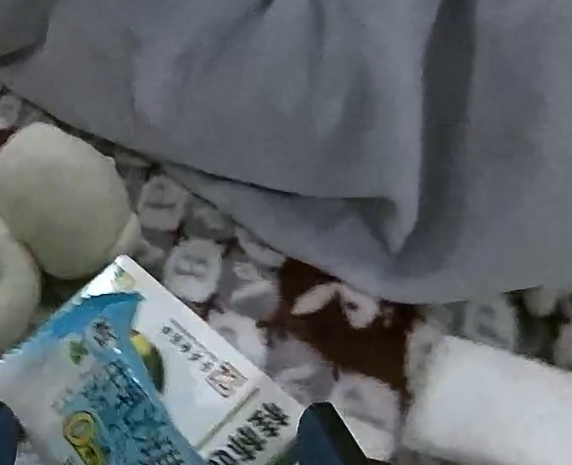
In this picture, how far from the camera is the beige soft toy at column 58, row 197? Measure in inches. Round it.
6 inches
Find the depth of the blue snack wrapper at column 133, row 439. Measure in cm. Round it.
10 centimetres
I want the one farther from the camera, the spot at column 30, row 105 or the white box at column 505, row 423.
the spot at column 30, row 105
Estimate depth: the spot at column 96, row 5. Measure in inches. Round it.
7 inches
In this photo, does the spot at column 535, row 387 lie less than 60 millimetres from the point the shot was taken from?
no
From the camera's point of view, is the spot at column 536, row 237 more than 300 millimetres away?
no
